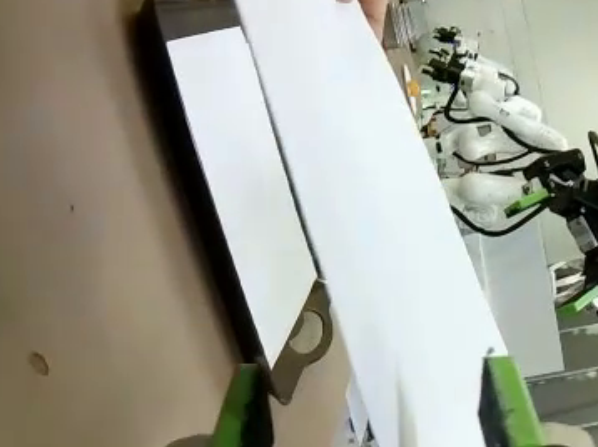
| depth at pixel (593, 32) | 4251 mm. |
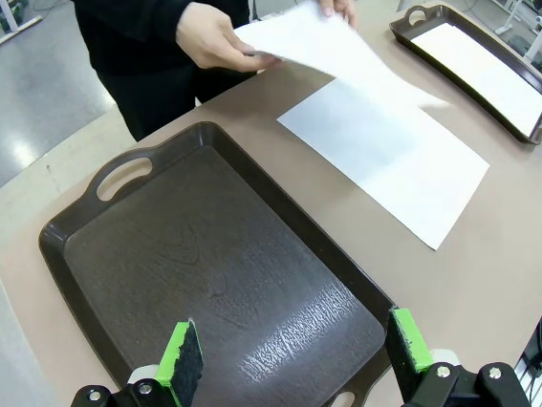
| depth at pixel (436, 356) | 99 mm. |
